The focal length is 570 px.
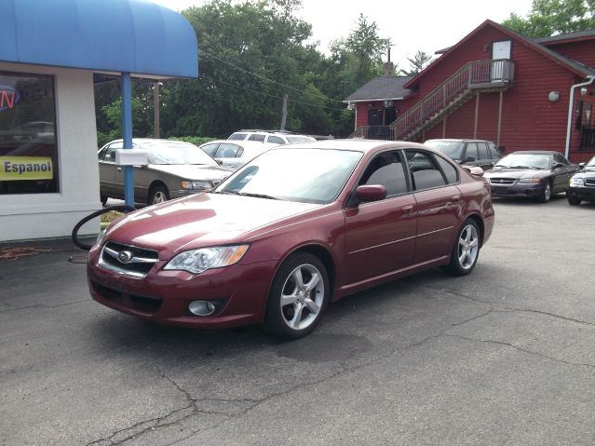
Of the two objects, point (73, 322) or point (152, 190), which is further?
point (152, 190)

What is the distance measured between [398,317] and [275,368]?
5.21 feet

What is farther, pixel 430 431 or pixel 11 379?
pixel 11 379

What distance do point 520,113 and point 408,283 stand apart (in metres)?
23.1

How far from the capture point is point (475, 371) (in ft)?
13.1

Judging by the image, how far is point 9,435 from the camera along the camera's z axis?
309cm

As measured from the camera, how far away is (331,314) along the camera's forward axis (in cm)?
523

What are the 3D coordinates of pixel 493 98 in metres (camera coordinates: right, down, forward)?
(9.54, -6.09, 27.82)

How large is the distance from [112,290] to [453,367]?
8.56 ft

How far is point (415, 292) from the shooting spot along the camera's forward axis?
6009mm

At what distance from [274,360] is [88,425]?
4.51 feet

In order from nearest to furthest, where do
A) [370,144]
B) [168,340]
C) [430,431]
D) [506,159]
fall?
[430,431]
[168,340]
[370,144]
[506,159]

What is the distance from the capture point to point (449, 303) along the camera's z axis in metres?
5.67

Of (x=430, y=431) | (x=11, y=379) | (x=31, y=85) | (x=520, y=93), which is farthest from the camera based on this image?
(x=520, y=93)

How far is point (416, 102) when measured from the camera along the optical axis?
32193 mm

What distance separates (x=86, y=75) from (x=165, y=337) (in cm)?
540

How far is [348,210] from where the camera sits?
496 cm

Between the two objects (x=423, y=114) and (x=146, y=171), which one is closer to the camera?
(x=146, y=171)

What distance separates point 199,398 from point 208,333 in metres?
1.12

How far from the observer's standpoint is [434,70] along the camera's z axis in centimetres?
3121

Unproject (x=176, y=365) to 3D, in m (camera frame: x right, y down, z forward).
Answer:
(-0.85, 1.01, 4.02)

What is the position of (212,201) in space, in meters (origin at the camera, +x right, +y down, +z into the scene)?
(-0.78, -0.20, 5.24)

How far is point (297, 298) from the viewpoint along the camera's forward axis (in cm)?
448
